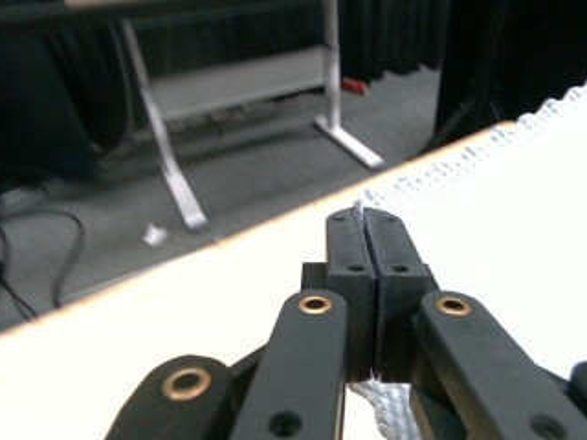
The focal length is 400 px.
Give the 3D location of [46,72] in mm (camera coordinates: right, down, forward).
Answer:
(-691, -416, 1165)

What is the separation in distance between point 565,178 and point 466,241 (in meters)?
0.063

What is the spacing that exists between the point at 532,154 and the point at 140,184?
1.641 metres

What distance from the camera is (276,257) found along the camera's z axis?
38.6 centimetres

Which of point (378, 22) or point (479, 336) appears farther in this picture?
point (378, 22)

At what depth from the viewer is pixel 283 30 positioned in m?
1.799

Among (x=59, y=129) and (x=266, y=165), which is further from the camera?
(x=266, y=165)

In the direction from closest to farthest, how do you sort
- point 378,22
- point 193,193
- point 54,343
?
point 54,343 → point 193,193 → point 378,22

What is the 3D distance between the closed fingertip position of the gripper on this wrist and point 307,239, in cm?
29.0

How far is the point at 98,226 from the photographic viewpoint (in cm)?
145.7

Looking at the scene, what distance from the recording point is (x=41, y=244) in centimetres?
140.6

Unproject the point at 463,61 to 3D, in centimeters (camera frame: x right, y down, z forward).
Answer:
(56.6, -52.9, 128.6)

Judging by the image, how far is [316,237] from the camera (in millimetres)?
402

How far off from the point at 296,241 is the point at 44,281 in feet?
3.861

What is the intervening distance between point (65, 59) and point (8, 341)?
1.517 metres

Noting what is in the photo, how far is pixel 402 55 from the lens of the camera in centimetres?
226.2

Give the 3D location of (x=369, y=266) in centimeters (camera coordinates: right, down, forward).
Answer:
(1.6, 1.0, 8.2)

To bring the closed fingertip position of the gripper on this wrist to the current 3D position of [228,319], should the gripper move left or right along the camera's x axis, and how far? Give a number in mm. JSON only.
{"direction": "left", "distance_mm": 71}

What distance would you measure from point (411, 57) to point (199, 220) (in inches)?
65.77

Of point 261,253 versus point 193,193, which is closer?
point 261,253

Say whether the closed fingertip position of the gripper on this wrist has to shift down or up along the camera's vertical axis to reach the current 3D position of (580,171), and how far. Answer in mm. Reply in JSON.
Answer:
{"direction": "up", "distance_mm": 29}

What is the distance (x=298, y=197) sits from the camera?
1500 millimetres

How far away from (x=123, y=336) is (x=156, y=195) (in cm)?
131.3

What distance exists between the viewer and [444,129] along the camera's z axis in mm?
1394

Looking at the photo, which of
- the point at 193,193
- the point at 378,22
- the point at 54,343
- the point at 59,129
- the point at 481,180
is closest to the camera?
the point at 481,180

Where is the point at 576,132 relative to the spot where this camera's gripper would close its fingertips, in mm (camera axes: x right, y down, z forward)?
(110, -47, 56)

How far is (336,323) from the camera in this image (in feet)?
0.217
